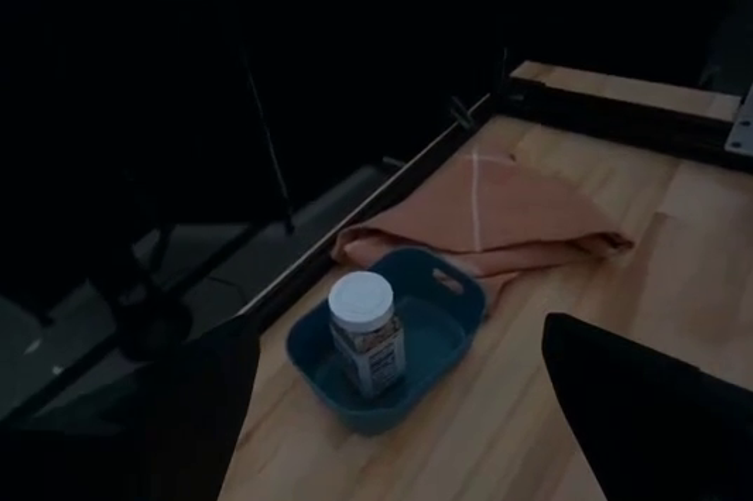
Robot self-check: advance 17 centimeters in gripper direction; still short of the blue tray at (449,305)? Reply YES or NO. YES
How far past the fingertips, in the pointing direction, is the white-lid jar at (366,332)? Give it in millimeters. 178 millimeters
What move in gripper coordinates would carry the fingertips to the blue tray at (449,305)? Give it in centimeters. 6.7 centimeters right; 12.5 centimeters down; 27.6 centimeters forward
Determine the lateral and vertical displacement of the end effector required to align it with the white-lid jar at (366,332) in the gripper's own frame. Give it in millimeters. 8 millimeters left; 98 millimeters down
